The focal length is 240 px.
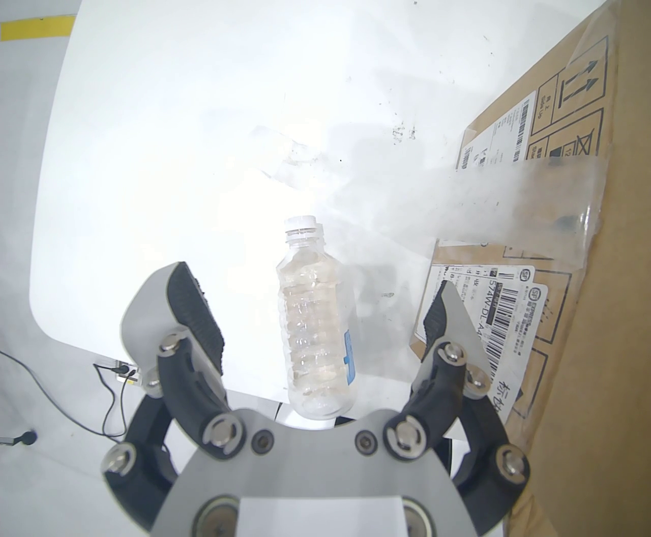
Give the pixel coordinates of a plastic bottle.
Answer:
(315,326)

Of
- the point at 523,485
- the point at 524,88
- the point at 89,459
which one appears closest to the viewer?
the point at 523,485

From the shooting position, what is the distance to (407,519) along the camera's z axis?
0.045 m

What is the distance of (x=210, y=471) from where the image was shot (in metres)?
0.051

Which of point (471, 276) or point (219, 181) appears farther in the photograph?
point (219, 181)

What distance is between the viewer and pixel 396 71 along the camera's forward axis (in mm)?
237

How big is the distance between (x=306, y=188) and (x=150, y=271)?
0.655 feet

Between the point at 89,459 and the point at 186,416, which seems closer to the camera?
the point at 186,416

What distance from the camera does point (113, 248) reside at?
0.270 m

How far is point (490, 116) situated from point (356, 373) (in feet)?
0.909

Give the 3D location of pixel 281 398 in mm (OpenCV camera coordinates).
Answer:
(-42, 149, 281)

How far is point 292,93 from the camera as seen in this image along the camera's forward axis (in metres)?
0.244

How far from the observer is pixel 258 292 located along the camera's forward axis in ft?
0.880

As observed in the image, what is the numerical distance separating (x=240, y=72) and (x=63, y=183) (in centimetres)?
24.3

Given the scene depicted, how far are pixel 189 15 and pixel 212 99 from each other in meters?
0.101

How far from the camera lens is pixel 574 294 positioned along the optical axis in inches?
3.88

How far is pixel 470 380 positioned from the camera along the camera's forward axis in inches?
3.35

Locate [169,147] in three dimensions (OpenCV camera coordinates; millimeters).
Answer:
(-161, -135, 256)
